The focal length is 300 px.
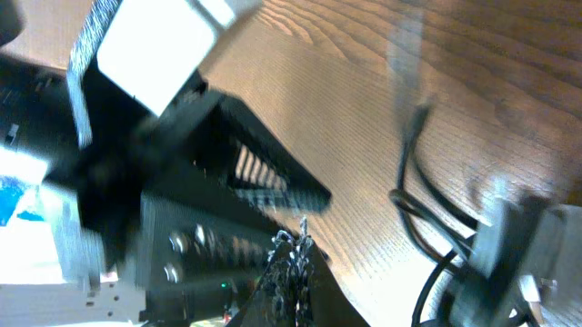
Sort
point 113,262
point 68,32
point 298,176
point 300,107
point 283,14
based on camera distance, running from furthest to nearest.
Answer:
point 68,32
point 283,14
point 300,107
point 298,176
point 113,262

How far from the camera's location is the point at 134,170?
10.8 centimetres

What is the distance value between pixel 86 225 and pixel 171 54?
66 mm

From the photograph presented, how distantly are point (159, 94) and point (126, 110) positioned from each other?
30mm

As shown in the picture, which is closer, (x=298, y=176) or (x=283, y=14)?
(x=298, y=176)

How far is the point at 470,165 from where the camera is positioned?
0.203 m

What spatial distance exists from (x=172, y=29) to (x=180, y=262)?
0.089 m

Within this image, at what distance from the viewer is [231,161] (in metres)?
0.168

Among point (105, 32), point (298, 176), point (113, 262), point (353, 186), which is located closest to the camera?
point (105, 32)

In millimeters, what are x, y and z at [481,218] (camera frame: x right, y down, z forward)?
(128, 37, 194)

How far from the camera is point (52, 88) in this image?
129 mm

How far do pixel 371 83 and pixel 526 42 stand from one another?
125 millimetres

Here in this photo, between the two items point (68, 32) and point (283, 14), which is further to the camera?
point (68, 32)

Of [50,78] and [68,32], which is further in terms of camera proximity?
[68,32]

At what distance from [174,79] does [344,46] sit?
26.9 centimetres

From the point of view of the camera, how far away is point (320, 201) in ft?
0.534

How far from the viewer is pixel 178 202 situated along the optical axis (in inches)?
4.00

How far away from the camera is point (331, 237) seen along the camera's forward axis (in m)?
0.320

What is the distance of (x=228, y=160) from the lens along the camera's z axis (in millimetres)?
168

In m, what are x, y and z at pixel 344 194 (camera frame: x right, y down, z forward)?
(0.059, 0.034, 0.309)

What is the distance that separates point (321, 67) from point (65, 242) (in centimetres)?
31.4

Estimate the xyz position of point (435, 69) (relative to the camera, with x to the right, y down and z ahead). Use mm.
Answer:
(115, -72, 229)

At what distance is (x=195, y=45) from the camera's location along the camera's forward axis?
8.6cm
